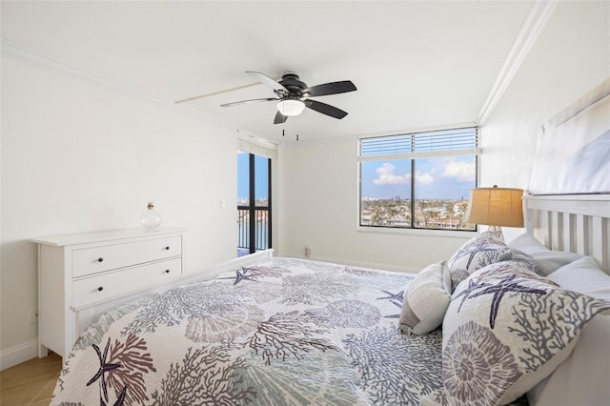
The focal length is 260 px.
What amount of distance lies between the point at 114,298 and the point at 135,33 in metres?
1.76

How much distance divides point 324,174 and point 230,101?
226 centimetres

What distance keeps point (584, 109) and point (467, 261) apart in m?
0.81

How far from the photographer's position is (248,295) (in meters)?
1.59

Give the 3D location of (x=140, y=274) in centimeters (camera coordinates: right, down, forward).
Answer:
(-147, 64, 235)

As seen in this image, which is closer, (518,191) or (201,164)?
(518,191)

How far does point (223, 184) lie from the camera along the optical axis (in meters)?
3.88

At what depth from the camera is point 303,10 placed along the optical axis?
63.5 inches

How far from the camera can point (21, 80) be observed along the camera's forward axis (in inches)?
79.6

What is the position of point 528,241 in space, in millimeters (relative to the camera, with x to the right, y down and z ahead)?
(1258, 217, 1475)

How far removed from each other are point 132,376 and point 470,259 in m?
1.62

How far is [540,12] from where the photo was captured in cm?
159

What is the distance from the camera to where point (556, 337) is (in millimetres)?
595

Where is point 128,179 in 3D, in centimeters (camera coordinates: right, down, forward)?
(-184, -24, 272)

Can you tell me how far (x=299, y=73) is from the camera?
2.35 metres

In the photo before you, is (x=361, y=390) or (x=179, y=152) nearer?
(x=361, y=390)

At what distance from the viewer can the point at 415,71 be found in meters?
2.33

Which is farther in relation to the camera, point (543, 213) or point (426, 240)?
point (426, 240)

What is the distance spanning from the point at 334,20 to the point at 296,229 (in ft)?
12.4

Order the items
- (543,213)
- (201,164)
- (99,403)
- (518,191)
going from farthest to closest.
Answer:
(201,164) > (518,191) > (543,213) > (99,403)

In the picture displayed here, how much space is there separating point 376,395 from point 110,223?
279 cm

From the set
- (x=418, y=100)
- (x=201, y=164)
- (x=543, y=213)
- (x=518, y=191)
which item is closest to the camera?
(x=543, y=213)

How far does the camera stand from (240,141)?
419 cm
